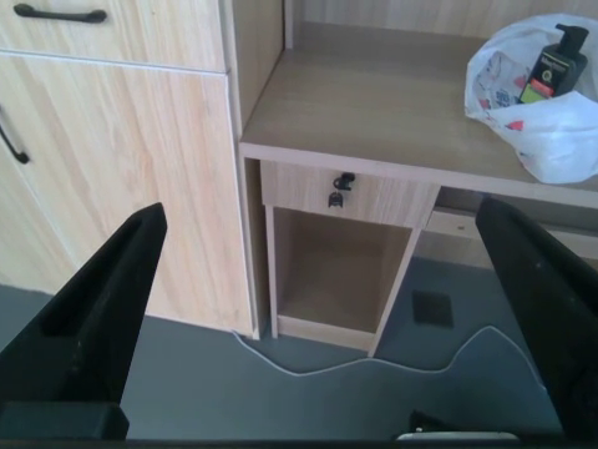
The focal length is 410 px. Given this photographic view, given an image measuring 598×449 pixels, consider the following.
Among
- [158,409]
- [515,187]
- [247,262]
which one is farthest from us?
[158,409]

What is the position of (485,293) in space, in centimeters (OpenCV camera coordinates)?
(55.7, 21.0, 125.2)

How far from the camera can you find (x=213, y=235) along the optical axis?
0.805 meters

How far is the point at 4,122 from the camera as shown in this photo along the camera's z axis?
0.679m

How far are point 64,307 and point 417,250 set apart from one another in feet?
4.235

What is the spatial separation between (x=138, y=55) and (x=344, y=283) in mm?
775

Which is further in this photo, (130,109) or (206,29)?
(130,109)

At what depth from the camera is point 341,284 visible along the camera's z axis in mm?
1125

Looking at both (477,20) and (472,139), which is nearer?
(472,139)

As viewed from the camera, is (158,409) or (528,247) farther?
(158,409)

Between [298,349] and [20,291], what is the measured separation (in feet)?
2.753

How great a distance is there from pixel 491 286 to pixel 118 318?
1345 mm

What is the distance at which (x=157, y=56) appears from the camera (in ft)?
1.831

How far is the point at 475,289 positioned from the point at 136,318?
1302mm

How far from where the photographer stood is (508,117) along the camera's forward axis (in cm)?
61.5

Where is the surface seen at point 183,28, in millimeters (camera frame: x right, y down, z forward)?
(-150, -253, 526)

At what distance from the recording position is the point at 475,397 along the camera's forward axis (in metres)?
1.066

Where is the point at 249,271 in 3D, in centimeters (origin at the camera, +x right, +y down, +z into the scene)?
(-10.8, 10.2, 87.7)

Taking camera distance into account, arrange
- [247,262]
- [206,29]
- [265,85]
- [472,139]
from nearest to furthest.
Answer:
[206,29]
[472,139]
[265,85]
[247,262]

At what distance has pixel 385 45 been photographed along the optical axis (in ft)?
2.818

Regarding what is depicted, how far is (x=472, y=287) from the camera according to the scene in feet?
4.153

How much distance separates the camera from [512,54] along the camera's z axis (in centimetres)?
74.1

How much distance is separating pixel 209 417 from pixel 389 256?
0.595 metres
